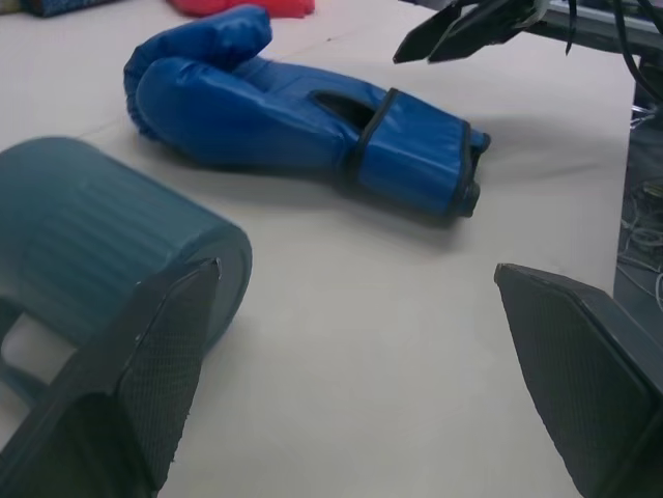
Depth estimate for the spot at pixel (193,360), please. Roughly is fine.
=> 8 cm
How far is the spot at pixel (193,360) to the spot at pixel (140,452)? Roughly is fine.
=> 2 cm
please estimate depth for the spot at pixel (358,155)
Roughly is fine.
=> 26 cm
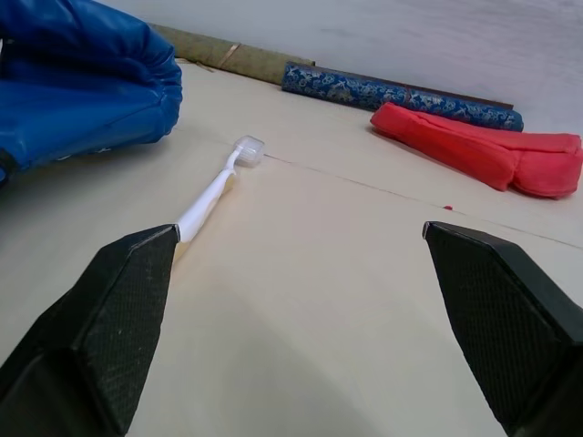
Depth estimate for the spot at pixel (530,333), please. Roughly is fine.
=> 6 cm
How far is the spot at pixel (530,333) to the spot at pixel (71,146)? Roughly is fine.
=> 22 cm
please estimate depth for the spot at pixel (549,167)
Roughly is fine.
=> 40 cm
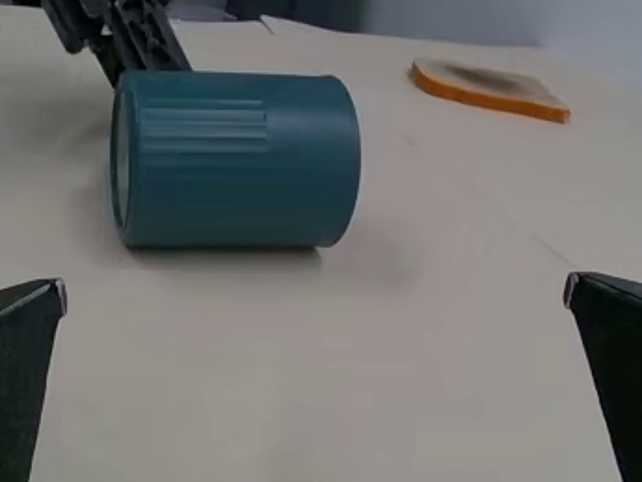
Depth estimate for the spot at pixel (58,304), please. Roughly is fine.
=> 10 cm
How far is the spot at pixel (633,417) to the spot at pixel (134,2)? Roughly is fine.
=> 31 cm
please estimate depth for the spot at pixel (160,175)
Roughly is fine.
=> 28 cm
